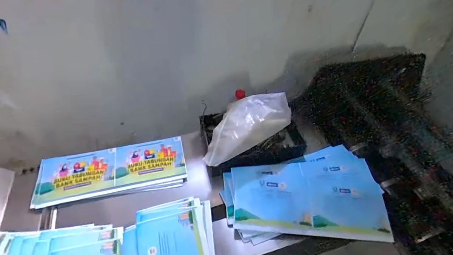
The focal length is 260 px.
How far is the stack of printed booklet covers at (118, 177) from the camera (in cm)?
57.5
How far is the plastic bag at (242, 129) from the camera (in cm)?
57.0
